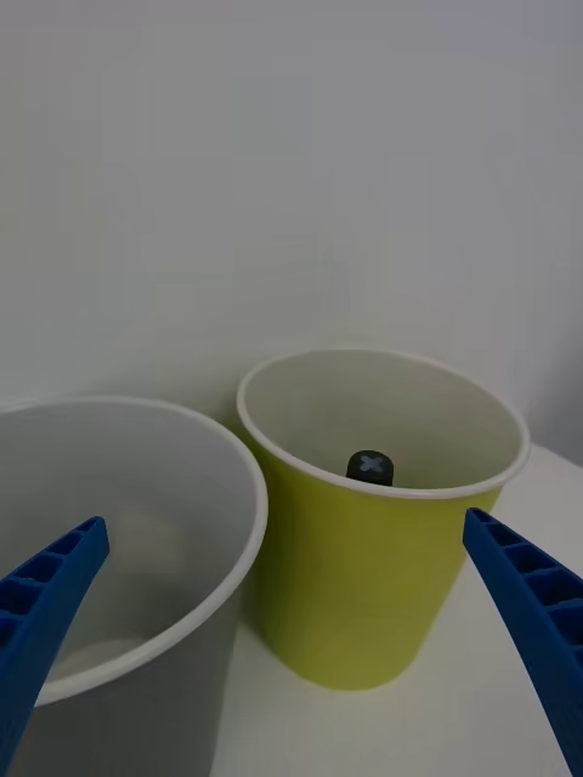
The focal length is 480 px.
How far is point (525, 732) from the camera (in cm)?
36.9
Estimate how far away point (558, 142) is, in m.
0.50
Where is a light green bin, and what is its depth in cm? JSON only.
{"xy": [364, 607], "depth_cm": 32.5}
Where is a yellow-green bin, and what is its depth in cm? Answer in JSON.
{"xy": [364, 583], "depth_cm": 31.1}
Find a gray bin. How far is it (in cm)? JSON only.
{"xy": [122, 572], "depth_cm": 35.4}
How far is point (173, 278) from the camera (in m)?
0.33
